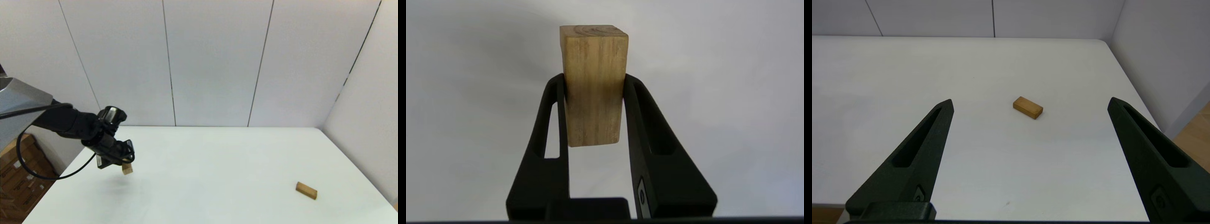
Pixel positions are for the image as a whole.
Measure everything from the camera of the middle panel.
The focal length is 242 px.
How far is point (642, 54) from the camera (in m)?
0.21
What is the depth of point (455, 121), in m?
0.20
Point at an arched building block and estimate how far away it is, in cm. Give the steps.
Position in the image: (594, 51)
Edges: (566, 86), (623, 83)
Apparent size = √((623 - 566)² + (86 - 83)²) = 57 px
Real size ≈ 2.7 cm
Distance from the camera = focal length · real size / apparent size = 242 · 2.7 / 57 = 11.5 cm
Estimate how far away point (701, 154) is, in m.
0.27
